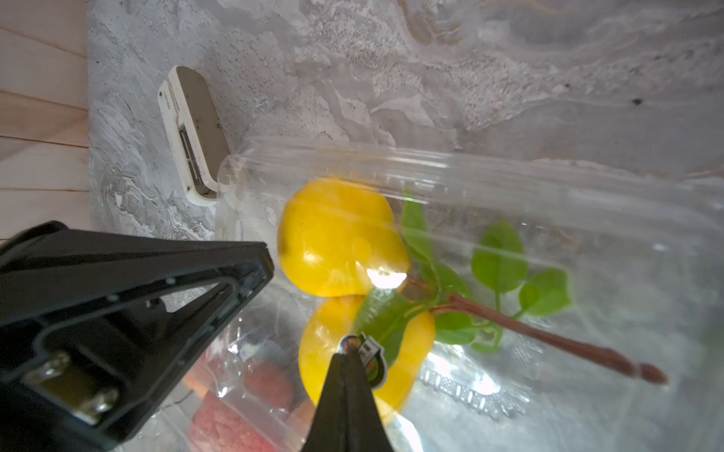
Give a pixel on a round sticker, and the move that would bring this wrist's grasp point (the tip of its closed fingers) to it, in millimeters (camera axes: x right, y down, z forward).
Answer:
(368, 358), offset (7, -4, -2)

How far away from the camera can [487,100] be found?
0.123m

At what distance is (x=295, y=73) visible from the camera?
0.179 metres

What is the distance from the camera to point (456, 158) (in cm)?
13.2

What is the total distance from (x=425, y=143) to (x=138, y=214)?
351 millimetres

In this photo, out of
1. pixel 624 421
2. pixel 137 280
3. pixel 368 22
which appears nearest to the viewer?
pixel 137 280

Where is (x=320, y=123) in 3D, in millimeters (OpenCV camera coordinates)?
(-18, -63, 173)

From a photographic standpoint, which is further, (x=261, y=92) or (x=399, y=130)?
(x=261, y=92)

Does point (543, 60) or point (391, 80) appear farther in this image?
point (391, 80)

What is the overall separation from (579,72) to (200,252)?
0.170 meters

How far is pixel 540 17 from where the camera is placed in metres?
0.111

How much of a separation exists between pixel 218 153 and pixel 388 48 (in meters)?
0.148

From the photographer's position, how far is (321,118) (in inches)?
6.76

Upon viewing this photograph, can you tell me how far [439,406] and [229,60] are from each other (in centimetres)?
28.1

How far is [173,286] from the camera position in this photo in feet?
0.303

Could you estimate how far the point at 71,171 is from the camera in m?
0.405

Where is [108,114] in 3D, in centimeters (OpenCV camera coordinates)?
(-31.6, -13.4, 33.5)

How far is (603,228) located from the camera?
0.106 meters
